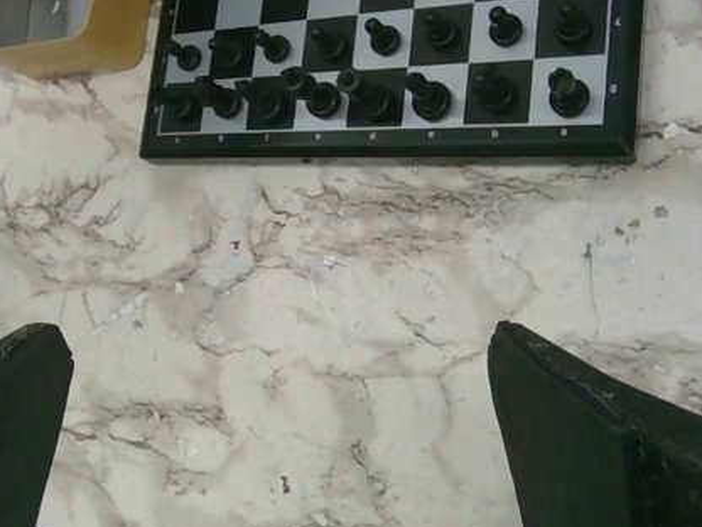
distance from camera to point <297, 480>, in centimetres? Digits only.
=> 39.3
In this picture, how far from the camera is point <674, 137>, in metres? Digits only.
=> 0.338
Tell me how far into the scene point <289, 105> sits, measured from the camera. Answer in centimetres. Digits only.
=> 40.5
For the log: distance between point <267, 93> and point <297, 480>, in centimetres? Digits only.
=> 21.0
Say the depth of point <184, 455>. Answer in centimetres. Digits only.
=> 42.4
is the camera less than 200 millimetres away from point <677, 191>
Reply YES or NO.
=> NO
